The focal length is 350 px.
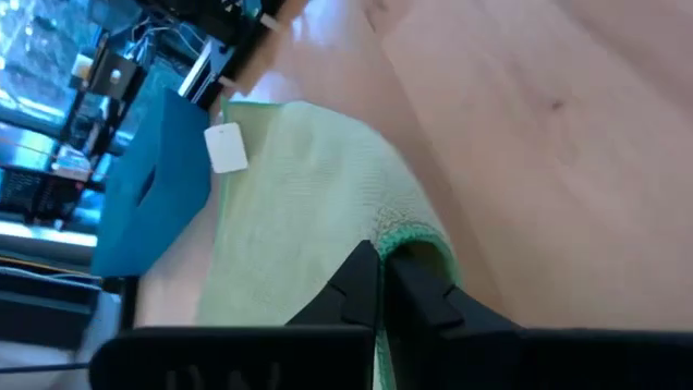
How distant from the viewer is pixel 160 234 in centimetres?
47.3

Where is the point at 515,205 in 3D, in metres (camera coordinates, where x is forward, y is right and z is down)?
(0.170, 0.082, 0.005)

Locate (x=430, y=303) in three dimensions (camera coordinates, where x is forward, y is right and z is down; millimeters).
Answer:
(66, 16, 20)

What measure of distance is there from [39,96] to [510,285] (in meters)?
3.93

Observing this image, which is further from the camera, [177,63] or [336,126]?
[177,63]

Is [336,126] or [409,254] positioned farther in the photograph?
[336,126]

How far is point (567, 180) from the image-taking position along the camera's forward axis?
0.16 m

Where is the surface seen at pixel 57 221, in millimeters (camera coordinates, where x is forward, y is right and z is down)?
(2202, -1819, 168)

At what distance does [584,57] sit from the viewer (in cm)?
16.6

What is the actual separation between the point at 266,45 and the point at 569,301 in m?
0.43

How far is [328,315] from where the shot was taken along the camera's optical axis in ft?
0.20

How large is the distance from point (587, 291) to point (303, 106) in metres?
0.26

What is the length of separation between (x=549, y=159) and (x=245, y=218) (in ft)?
0.90

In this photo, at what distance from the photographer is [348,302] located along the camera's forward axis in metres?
0.07

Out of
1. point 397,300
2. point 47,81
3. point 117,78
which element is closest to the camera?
point 397,300

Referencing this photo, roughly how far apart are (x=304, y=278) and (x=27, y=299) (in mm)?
4444

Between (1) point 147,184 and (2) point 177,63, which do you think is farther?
(2) point 177,63

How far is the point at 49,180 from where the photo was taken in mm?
1982

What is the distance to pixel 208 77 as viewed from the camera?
0.53 metres

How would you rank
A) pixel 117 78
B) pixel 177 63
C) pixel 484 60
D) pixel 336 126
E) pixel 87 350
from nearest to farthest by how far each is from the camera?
pixel 484 60 < pixel 336 126 < pixel 117 78 < pixel 177 63 < pixel 87 350

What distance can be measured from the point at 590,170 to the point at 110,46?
6.520 feet

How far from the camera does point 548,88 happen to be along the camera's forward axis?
17.4 cm

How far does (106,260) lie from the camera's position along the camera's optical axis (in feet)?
1.61
